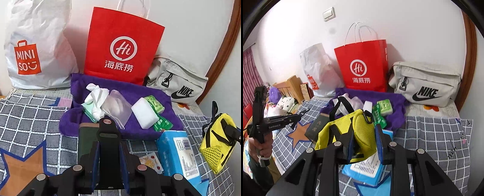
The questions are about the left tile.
distance from camera to the purple towel at x=149, y=92 ... 17.9 inches
distance between the stiff red paper bag at x=122, y=43 and the purple towel at x=149, y=92 ... 8.2 inches
range to the stiff red paper bag at x=122, y=43 ... 13.7 inches
range to point x=109, y=65 ... 15.5 inches
point x=172, y=31 distance from lens ... 17.7 inches
distance camera to point x=80, y=57 ... 17.5 inches
nearest to cam (point x=21, y=149|point x=34, y=123) ... point x=21, y=149
